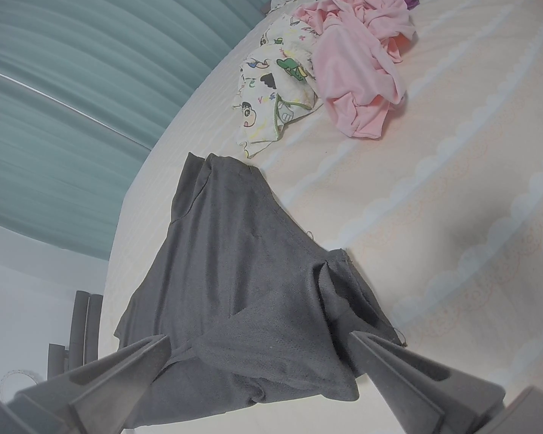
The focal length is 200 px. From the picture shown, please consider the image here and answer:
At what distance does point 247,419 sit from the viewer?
130 millimetres

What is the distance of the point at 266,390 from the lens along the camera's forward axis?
13.1cm

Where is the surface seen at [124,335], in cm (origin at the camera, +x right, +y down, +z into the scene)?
(-36.8, 29.0, 35.5)

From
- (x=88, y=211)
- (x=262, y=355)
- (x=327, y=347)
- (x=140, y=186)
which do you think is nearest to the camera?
(x=327, y=347)

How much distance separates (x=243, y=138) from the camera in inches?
12.04

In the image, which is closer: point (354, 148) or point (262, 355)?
point (262, 355)

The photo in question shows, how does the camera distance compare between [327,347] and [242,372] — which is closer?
[327,347]

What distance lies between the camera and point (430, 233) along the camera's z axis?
0.399 ft

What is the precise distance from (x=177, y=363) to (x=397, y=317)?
0.274 metres

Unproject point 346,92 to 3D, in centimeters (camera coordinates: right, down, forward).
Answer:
(7.7, -12.8, 17.9)

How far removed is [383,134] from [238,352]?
0.244 m

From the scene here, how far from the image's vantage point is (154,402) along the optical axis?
0.202m

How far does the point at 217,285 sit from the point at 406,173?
23.4 centimetres

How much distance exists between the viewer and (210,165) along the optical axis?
1.130 ft

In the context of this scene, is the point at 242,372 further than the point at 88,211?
No

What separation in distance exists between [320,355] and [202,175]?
333 mm

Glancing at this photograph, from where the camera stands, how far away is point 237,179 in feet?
0.863

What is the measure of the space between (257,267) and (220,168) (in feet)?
0.595

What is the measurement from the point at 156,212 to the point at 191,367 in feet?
1.442

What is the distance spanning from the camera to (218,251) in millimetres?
251

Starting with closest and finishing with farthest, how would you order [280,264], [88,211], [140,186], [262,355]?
[262,355] → [280,264] → [140,186] → [88,211]

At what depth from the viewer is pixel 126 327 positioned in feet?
1.173

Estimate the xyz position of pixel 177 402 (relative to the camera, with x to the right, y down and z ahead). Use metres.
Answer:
(-0.125, 0.253, 0.177)
